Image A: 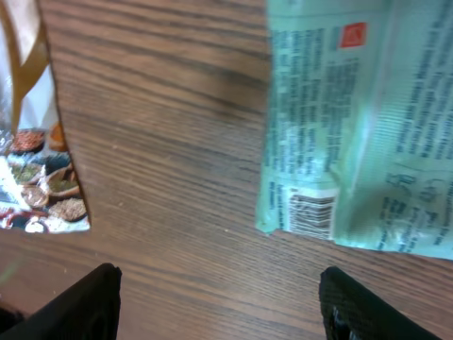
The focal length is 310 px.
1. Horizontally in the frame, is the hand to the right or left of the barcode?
Left.
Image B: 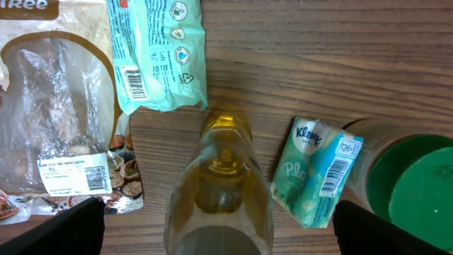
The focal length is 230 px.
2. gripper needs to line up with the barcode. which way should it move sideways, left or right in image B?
Left.
